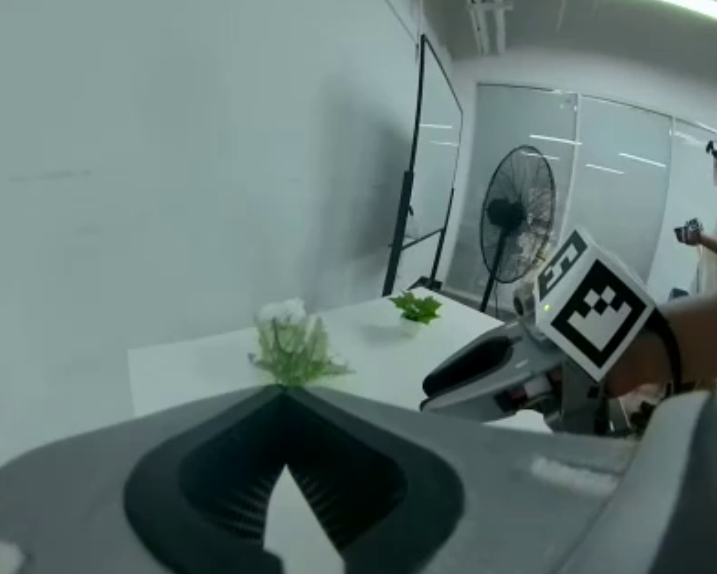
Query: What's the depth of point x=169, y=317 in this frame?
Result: About 0.62 m from the camera.
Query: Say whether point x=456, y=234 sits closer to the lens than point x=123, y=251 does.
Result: nope
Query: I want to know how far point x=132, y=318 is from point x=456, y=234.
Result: Close to 3.06 m.
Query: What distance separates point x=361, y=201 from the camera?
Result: 1.38 m.
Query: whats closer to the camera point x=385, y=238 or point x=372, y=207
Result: Point x=372, y=207 is closest.
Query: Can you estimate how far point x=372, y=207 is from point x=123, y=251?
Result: My estimate is 1.27 m.
